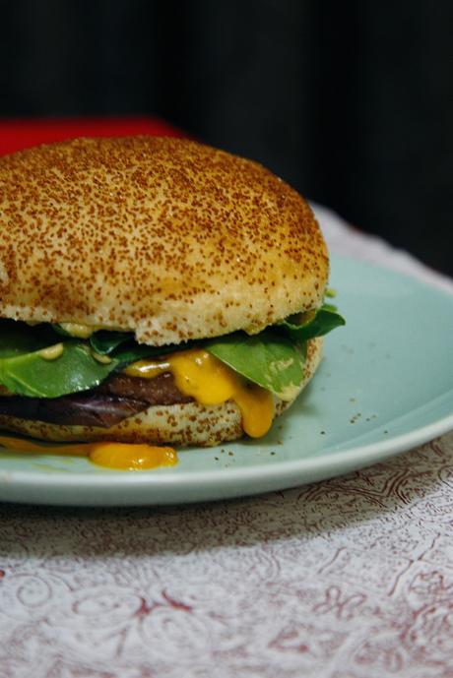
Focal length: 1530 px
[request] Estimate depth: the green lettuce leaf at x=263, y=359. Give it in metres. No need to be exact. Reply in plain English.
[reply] In camera coordinates, the green lettuce leaf at x=263, y=359 has a depth of 0.46 metres.
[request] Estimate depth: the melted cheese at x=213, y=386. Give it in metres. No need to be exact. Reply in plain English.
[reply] In camera coordinates, the melted cheese at x=213, y=386 has a depth of 0.46 metres.
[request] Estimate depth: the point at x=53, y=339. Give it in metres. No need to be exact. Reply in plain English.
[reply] In camera coordinates, the point at x=53, y=339 has a depth of 0.46 metres.
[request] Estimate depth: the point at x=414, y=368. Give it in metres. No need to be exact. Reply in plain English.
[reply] In camera coordinates, the point at x=414, y=368 has a depth of 0.52 metres.
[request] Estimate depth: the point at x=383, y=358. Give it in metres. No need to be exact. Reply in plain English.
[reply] In camera coordinates, the point at x=383, y=358 has a depth of 0.53 metres.
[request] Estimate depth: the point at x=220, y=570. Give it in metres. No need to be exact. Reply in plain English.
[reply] In camera coordinates, the point at x=220, y=570 has a depth of 0.40 metres.
